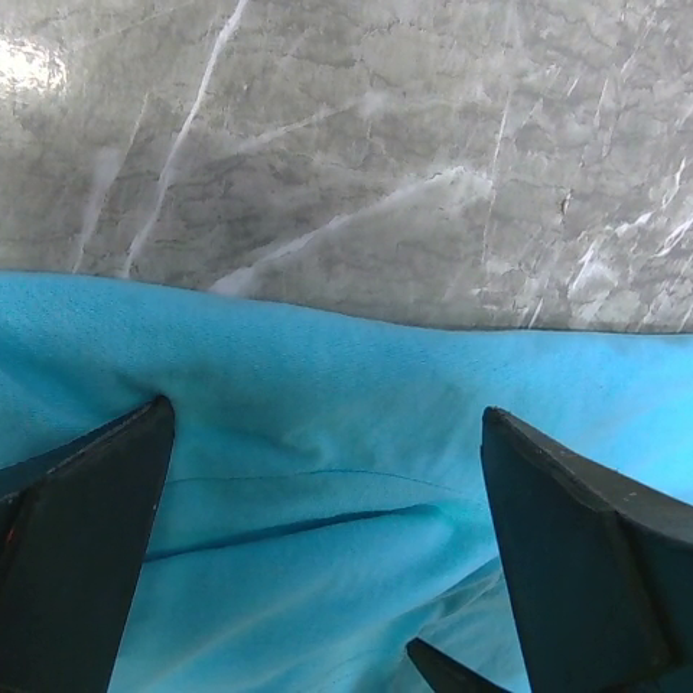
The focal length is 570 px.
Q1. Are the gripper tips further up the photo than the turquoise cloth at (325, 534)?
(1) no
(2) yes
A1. 2

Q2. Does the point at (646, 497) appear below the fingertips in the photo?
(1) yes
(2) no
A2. 1

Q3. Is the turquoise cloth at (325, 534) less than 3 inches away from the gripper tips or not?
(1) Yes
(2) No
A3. 1

